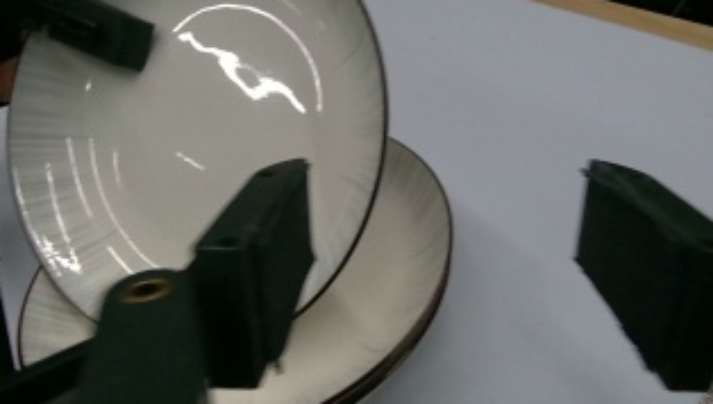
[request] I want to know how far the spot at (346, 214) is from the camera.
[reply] about 17.9 centimetres
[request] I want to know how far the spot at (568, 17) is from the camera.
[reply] about 44.9 centimetres
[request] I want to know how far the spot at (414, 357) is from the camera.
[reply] about 21.0 centimetres
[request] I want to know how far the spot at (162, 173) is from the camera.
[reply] about 23.1 centimetres
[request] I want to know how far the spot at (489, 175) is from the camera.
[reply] about 29.1 centimetres
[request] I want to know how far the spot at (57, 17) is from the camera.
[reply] about 21.7 centimetres
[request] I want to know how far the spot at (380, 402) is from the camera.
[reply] about 19.8 centimetres
